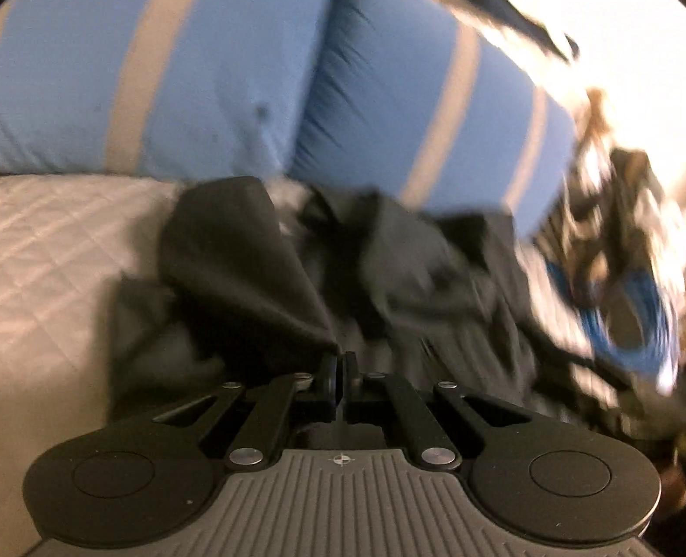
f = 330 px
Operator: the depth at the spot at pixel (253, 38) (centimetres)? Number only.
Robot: 25.4
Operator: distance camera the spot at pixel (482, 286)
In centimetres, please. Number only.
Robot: 35.2
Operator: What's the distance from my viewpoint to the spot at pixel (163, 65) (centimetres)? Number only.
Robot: 22.2
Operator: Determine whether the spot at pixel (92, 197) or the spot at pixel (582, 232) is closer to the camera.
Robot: spot at pixel (92, 197)
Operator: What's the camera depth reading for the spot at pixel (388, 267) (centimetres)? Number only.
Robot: 28.5
